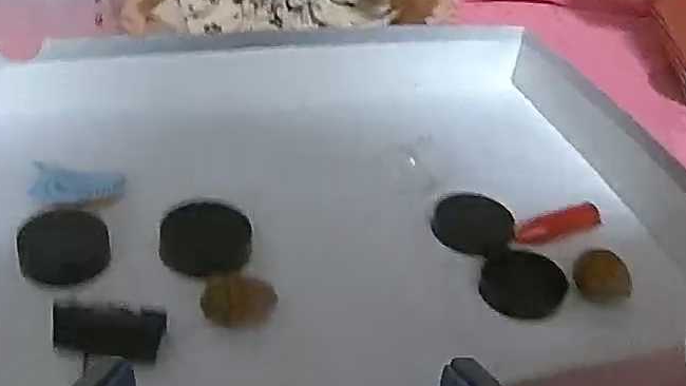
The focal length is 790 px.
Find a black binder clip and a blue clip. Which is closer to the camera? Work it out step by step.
Black binder clip: pixel (108, 327), depth ≈ 23.5 cm
Blue clip: pixel (76, 185), depth ≈ 30.2 cm
Comparison: 23.5 < 30.2
Answer: black binder clip
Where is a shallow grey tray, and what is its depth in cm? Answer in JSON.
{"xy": [613, 141], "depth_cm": 34.8}
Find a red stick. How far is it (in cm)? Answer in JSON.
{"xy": [556, 222], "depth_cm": 31.0}
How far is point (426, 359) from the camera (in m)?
0.256
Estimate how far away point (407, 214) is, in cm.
31.9
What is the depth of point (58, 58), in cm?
35.7
